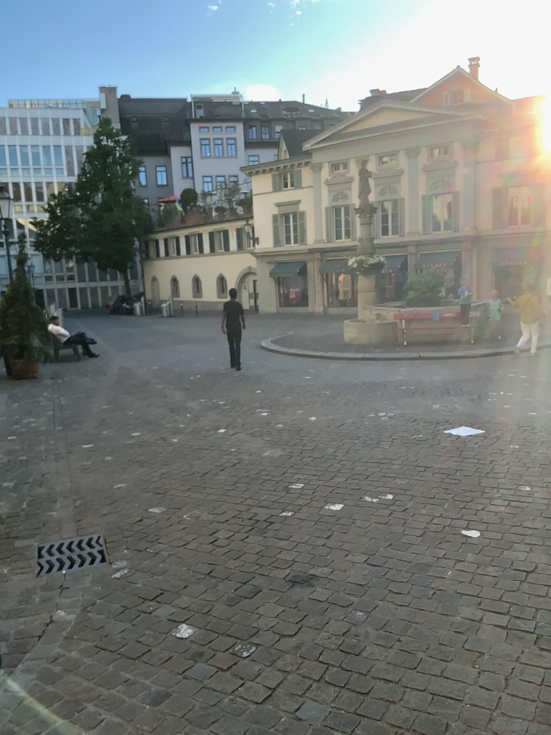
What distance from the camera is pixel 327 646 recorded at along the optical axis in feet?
7.72

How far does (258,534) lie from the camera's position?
11.5 ft

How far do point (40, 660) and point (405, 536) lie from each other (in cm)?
191

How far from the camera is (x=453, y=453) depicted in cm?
488

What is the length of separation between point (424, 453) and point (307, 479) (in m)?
1.07

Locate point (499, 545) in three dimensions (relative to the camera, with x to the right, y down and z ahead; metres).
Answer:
(1.17, 0.97, 3.19)

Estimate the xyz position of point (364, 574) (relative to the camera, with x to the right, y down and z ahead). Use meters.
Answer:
(0.43, 1.02, 2.93)

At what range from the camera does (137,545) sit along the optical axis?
3451mm

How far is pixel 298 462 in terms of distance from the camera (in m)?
4.93

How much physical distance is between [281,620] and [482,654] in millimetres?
790

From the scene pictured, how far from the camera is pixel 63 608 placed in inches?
109

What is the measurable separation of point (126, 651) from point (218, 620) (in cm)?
39

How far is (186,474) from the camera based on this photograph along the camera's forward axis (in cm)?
475

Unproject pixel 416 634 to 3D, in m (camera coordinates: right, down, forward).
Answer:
(0.55, 1.07, 2.40)

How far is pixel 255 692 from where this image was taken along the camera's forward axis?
82.6 inches

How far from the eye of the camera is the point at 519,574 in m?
2.87
